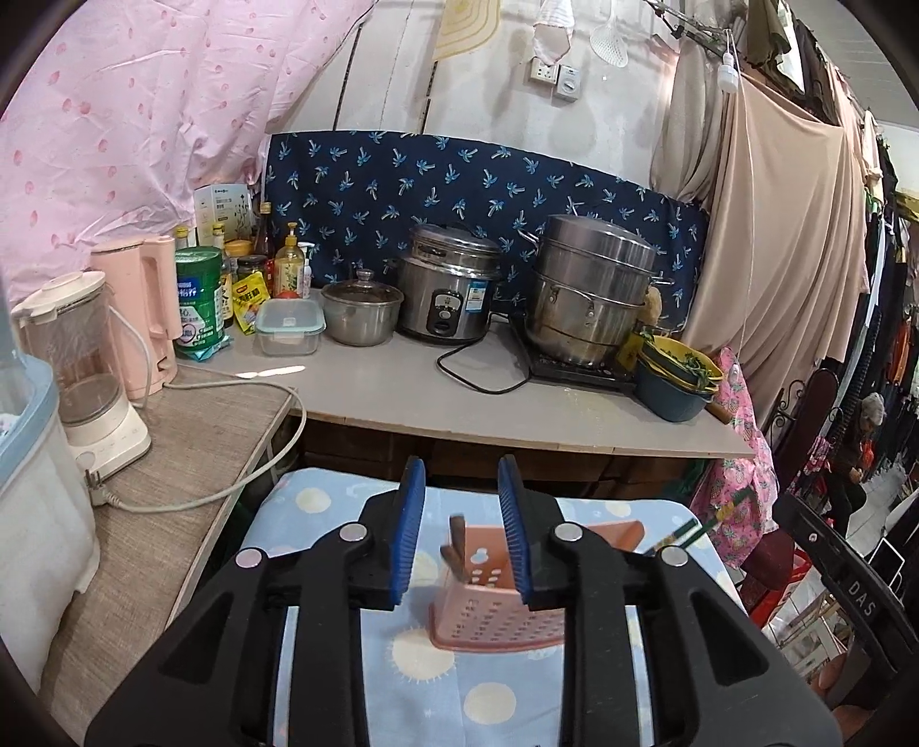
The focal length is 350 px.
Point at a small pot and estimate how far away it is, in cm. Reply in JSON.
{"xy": [362, 310], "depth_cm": 72.2}
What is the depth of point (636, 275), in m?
0.68
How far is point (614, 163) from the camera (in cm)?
98.4
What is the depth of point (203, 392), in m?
0.45
